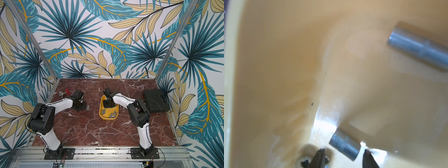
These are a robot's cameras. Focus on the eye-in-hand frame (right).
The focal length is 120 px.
Input: How long is the short socket seen at x=344, y=147 in actual size?
a) 0.3 inches b) 0.5 inches c) 1.9 inches d) 1.0 inches
Output: d) 1.0 inches
Input: What is the depth value of the short socket seen at x=344, y=147?
a) 4.1 inches b) 0.9 inches c) 1.9 inches
Output: a) 4.1 inches
